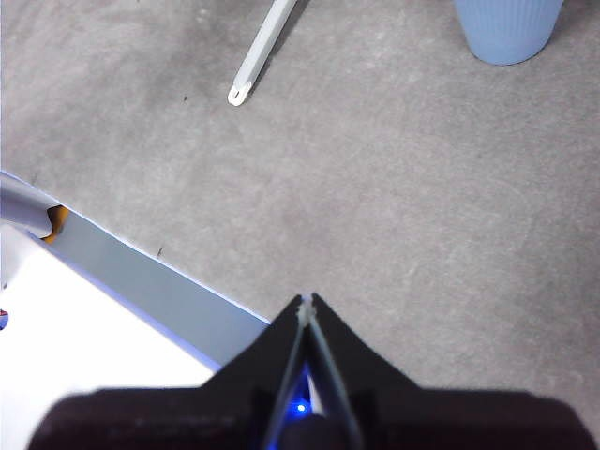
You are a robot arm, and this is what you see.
Input: Is the surface at (45, 160) nearer the camera than the surface at (229, 108), or is it the reverse?
Output: The surface at (229, 108), I think.
Input: How far away does the surface at (499, 283) sit from the point where this was shot?
Output: Looks like 26.8 centimeters.
Input: What's the distance to the surface at (496, 227) from the camera position?
Output: Close to 27.7 centimeters.
Input: Compute the depth difference, the surface at (29, 164) minus the surface at (277, 97).
Output: 12.1 centimeters, approximately.
Input: Depth of the surface at (133, 76) from the viewer?
Output: I'd estimate 47.0 centimeters.
Input: how far is it the surface at (499, 283) to the surface at (229, 108)
Output: Straight line: 27.8 centimeters.
Input: dist the surface at (496, 227) to the surface at (133, 76)?
Output: Estimated: 40.5 centimeters.
